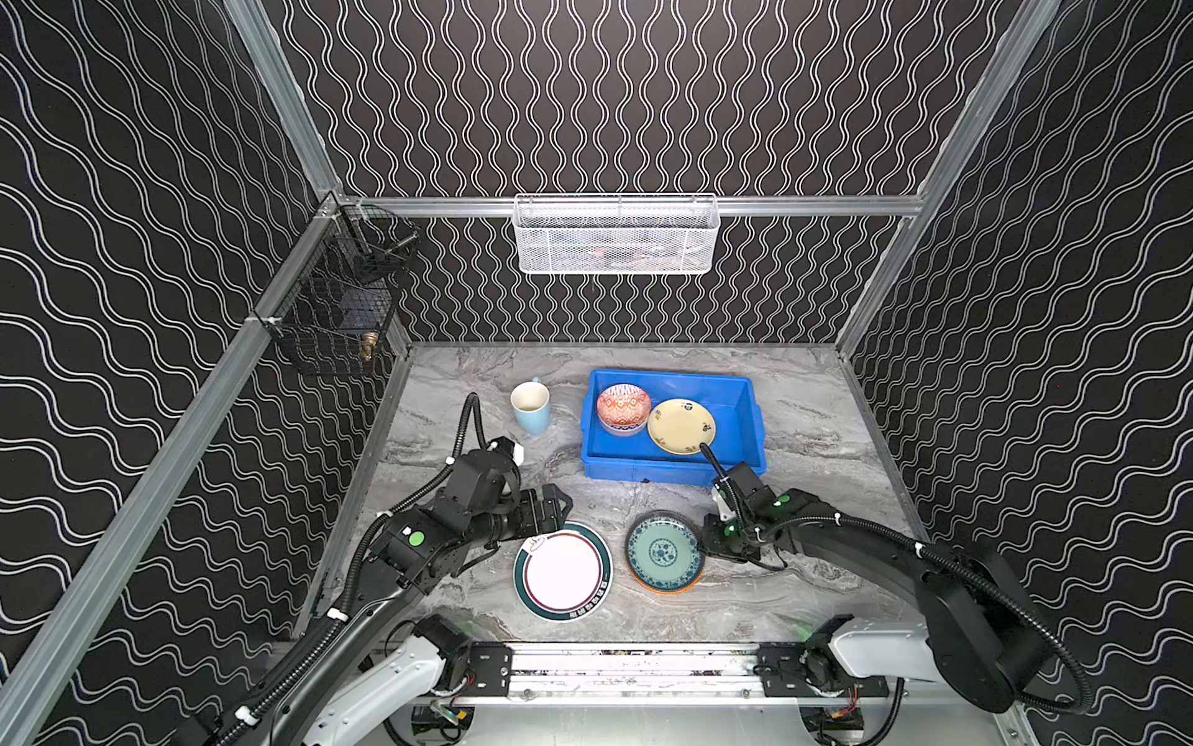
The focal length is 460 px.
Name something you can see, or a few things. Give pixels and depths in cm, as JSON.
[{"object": "orange patterned ceramic bowl", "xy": [621, 406], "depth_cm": 104.6}, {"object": "lavender ceramic bowl", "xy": [616, 431], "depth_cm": 97.8}, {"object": "metal base rail", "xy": [522, 673], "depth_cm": 76.8}, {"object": "white wire mesh basket", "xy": [629, 224], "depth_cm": 60.4}, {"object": "black wire basket", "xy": [335, 321], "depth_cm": 95.6}]
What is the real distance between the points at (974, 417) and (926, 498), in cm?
22.7
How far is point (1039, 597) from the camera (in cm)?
68.9
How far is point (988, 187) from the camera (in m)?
0.81
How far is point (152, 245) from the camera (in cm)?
55.6
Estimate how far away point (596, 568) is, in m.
0.85
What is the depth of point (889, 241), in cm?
102.8
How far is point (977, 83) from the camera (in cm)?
79.3
